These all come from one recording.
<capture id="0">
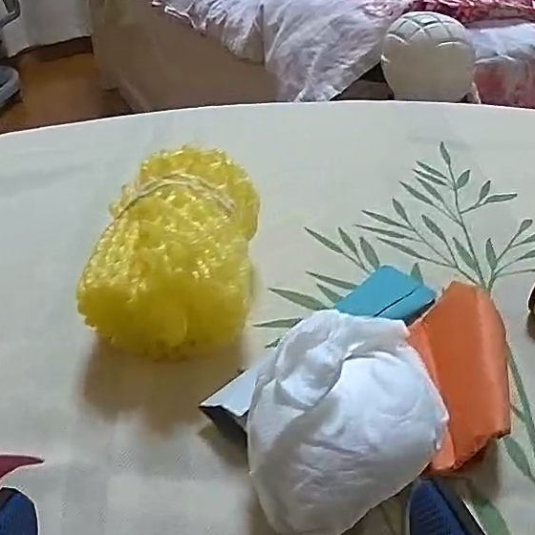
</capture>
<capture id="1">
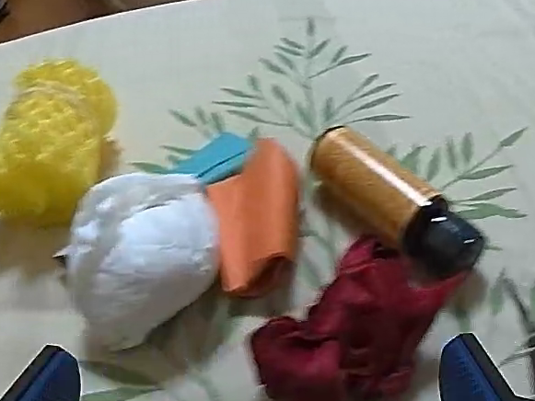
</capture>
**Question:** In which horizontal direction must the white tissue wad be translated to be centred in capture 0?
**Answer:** left

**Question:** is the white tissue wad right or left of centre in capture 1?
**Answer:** left

